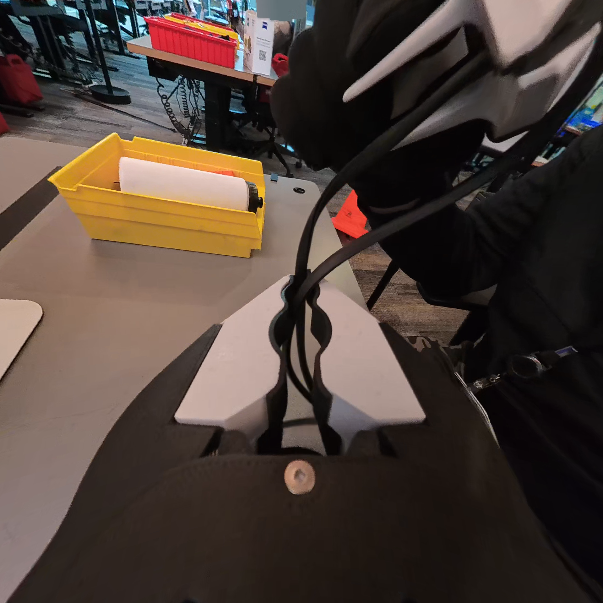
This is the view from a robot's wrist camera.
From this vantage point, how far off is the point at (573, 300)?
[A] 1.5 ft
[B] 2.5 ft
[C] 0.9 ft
[C] 0.9 ft
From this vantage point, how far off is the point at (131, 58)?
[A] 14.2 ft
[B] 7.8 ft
[A] 14.2 ft
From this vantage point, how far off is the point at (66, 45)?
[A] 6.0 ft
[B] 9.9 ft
[B] 9.9 ft
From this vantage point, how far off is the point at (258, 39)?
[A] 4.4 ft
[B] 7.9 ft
[A] 4.4 ft
